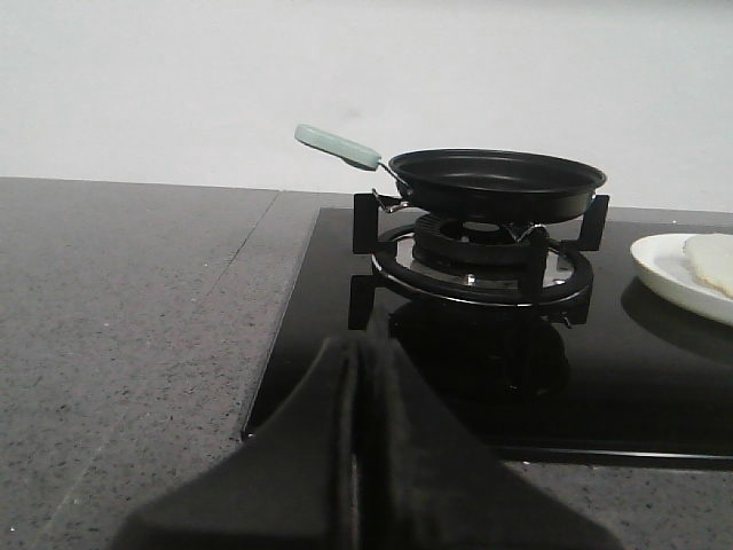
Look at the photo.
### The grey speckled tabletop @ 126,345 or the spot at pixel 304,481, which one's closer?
That would be the spot at pixel 304,481.

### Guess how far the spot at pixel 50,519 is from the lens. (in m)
Roughly 0.210 m from the viewpoint.

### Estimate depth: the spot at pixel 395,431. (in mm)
About 83 mm.

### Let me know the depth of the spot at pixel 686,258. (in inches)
Close to 19.4 in.

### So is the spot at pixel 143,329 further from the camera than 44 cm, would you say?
nope

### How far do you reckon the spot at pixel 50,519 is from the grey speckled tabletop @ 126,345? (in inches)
About 5.3 in, straight-line.

